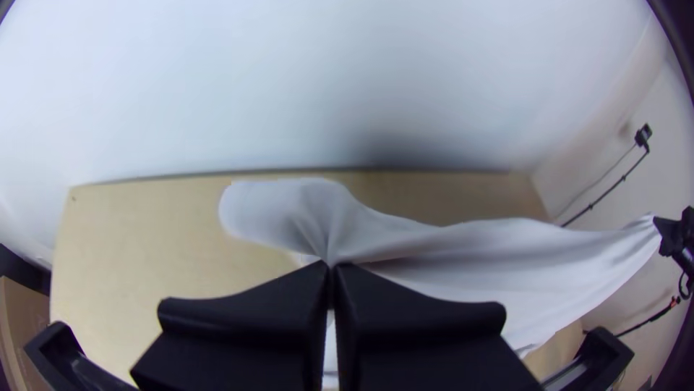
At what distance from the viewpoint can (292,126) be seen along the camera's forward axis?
0.354 metres

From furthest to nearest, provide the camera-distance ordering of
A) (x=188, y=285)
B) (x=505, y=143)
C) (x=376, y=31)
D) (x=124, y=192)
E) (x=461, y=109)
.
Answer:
1. (x=505, y=143)
2. (x=461, y=109)
3. (x=124, y=192)
4. (x=188, y=285)
5. (x=376, y=31)

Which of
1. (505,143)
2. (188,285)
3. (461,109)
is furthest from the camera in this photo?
(505,143)

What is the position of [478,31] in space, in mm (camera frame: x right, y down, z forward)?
(211, -238, 249)

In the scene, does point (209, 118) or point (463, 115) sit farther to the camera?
point (463, 115)

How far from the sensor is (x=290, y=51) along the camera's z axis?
24.9 cm

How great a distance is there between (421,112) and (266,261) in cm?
34.0

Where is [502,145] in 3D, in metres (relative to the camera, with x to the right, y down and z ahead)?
(0.452, -0.141, 0.536)

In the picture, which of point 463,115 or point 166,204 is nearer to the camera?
point 166,204

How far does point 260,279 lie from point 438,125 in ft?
1.311

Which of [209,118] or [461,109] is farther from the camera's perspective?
[461,109]

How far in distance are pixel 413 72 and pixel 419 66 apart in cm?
1.4

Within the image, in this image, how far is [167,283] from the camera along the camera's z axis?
0.271 metres

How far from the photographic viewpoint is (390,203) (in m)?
0.433

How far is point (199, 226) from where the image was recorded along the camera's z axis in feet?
1.071

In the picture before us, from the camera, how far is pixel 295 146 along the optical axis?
1.293 feet

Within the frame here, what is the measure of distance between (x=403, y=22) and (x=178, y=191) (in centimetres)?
40.1

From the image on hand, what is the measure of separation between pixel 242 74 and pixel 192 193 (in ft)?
0.662

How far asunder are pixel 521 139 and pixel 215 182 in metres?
0.743

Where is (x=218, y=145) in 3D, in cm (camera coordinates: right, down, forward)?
(-17.0, -8.1, 34.5)

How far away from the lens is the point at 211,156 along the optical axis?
1.177ft

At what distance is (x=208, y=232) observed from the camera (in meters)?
0.326

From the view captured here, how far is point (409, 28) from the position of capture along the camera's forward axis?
244 millimetres
